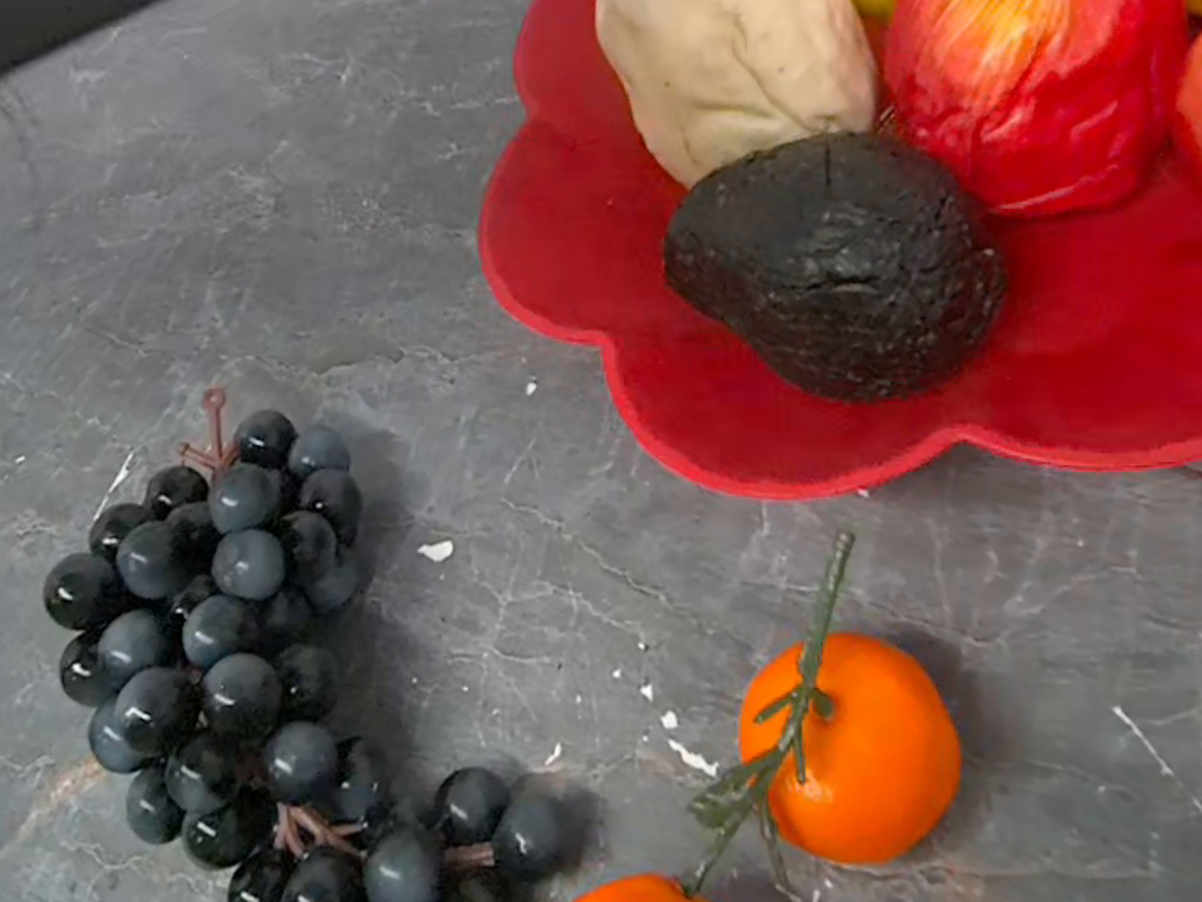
Which direction, right or left, would you tug the black avocado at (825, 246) to get it farther from the middle of the image?
Answer:
right
To drag the black avocado toward the centre of the photo, which way should it be pulled, right or left?
Answer:
left
If the fruit bowl at (1184, 324) swapped spots with whatever lies at the centre of the frame, would the fruit bowl at (1184, 324) head left or right?
Answer:
left
